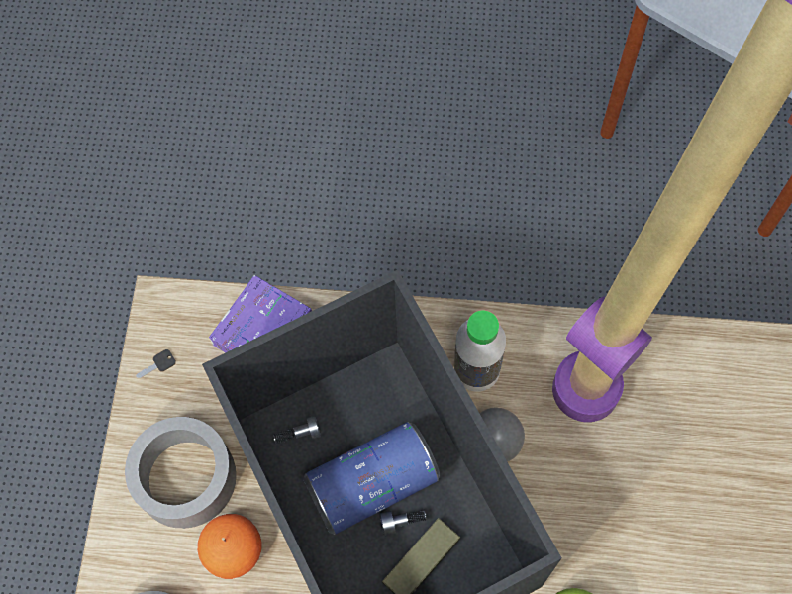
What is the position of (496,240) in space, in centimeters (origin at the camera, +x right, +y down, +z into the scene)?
(20.3, -11.5, 225.0)

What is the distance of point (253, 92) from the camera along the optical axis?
2396 mm

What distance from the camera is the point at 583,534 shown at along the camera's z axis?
1110 millimetres

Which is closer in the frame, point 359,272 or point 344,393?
point 344,393

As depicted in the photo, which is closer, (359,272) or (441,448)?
(441,448)

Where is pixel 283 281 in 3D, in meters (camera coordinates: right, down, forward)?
(-0.225, -0.031, 2.224)

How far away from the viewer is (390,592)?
108.9 centimetres

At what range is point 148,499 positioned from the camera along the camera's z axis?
1084 mm

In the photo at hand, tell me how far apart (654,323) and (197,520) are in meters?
0.521

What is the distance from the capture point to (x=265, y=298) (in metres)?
1.184

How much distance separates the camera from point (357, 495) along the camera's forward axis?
1.064m

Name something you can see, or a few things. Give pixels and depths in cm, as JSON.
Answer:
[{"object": "bottle", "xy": [479, 350], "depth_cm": 107.4}]

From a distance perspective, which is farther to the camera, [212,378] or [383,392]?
[383,392]

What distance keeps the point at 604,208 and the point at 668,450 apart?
1190 millimetres

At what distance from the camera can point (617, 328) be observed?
966 millimetres

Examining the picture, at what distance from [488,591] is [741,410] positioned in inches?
15.18

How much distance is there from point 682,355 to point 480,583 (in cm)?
32.3

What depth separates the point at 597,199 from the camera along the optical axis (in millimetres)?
2280
